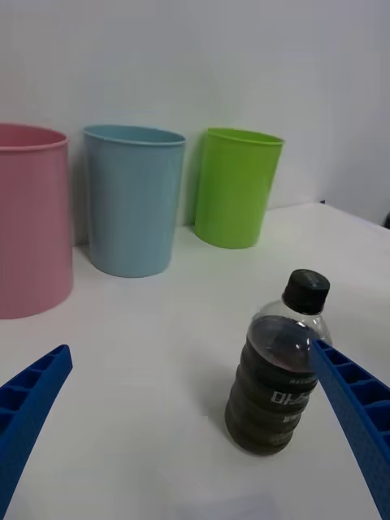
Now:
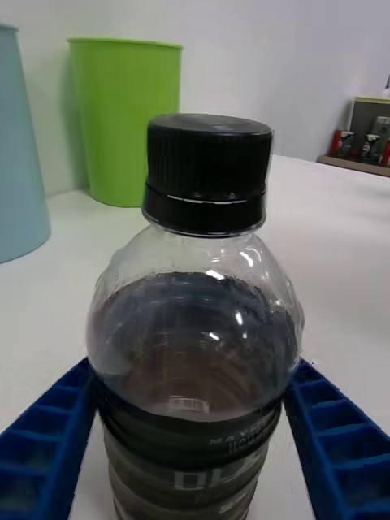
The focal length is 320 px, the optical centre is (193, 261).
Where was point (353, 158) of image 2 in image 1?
out of view
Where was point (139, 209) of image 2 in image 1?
[230, 250]
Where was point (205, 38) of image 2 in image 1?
[299, 120]
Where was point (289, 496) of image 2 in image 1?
[312, 441]
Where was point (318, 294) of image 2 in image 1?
[354, 340]
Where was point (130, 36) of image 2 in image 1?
[244, 122]
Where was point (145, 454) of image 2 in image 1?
[264, 382]
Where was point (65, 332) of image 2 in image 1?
[188, 331]
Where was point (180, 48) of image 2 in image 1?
[283, 143]
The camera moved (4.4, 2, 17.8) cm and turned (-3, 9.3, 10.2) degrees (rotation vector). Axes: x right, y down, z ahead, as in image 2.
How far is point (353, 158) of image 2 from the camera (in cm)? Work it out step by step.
In image 1: out of view, so can't triangulate
Depth by eye ≈ 141.1 cm
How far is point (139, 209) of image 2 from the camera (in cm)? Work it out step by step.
In image 1: (230, 250)
Lens distortion: small
Corrected for the turn = (230, 250) rotated by (3, -9.3, -10.2) degrees = (174, 232)
Shift in x = 174 - 139 = 35 px
Pixels from centre = 174 - 193 = -19 px
Depth = (focal length * move right - pixels from centre * move ahead) / shift = (320 * 4.4 - (-19) * 17.8) / 35 = (1408 - (-338.2)) / 35 = 1746.2 / 35 = 49.9 cm
